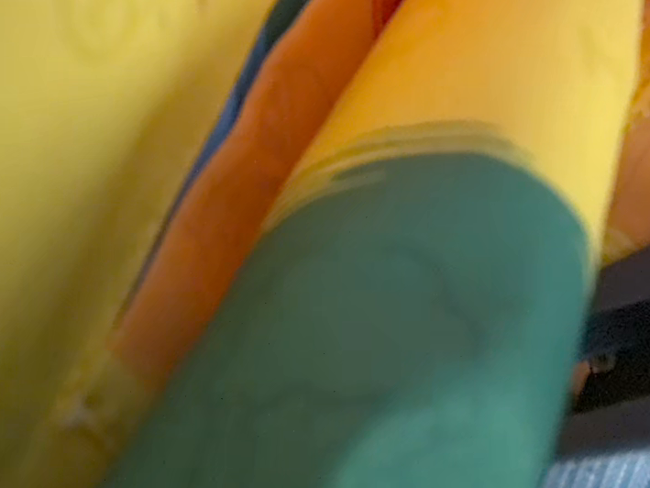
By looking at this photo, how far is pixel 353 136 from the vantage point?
6.6cm

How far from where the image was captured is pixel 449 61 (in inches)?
2.75

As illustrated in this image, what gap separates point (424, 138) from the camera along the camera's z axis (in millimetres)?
67

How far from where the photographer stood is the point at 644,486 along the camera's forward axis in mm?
82
